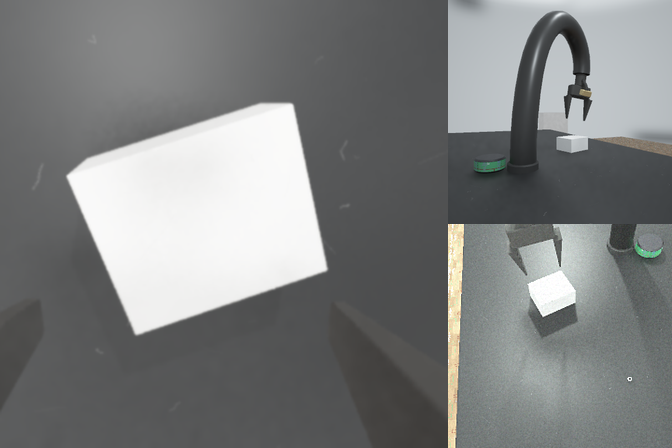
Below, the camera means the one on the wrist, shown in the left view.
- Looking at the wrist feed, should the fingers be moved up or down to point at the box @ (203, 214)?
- Looks like up.
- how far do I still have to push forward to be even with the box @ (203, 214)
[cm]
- About 8 cm.
